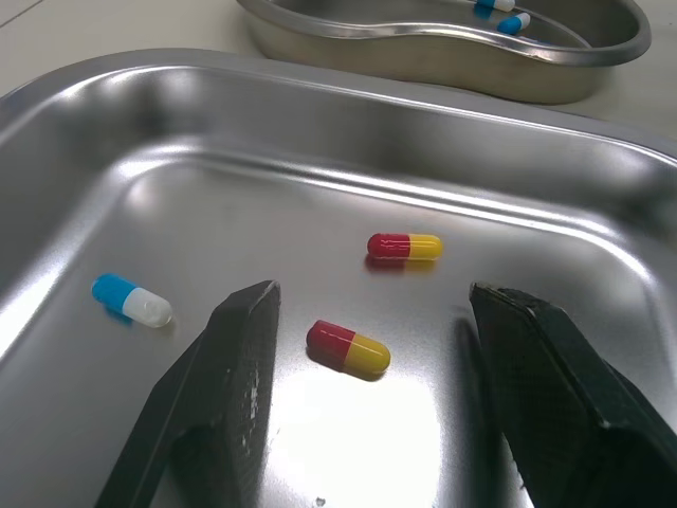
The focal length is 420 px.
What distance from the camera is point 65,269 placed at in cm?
10.3

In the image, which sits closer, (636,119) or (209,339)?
(209,339)

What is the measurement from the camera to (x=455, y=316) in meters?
0.106

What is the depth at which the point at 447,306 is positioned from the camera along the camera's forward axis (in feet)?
0.352

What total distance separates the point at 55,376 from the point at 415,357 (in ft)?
0.258

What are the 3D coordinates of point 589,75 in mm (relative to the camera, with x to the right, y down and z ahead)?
(94, -69, 158)

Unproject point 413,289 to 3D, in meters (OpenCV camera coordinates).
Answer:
(0.019, 0.009, 0.110)

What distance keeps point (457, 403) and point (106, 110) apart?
122mm

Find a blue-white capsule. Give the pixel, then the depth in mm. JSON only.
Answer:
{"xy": [132, 300], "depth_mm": 94}

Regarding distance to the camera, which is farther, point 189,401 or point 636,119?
point 636,119

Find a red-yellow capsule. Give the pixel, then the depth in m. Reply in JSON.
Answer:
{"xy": [348, 347], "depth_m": 0.092}

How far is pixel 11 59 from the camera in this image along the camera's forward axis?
15.9 cm

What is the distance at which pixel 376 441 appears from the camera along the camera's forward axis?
0.282 ft

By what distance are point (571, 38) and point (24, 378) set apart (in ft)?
0.825

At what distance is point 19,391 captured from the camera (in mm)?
85

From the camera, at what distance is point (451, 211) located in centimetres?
12.8

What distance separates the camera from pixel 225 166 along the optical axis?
0.131 metres

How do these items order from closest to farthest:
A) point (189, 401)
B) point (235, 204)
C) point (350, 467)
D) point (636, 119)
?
1. point (189, 401)
2. point (350, 467)
3. point (235, 204)
4. point (636, 119)

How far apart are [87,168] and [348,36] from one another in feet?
0.318
